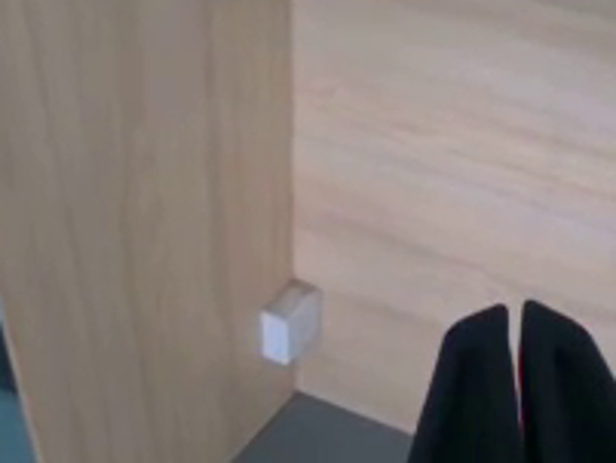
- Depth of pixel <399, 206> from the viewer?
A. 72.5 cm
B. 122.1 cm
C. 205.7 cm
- B
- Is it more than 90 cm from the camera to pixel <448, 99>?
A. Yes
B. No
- A
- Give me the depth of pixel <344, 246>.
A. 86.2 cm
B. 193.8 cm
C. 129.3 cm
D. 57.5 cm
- C
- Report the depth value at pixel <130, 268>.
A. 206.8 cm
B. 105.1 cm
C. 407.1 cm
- B
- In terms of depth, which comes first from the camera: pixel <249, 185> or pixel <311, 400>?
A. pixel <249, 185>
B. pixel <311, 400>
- A
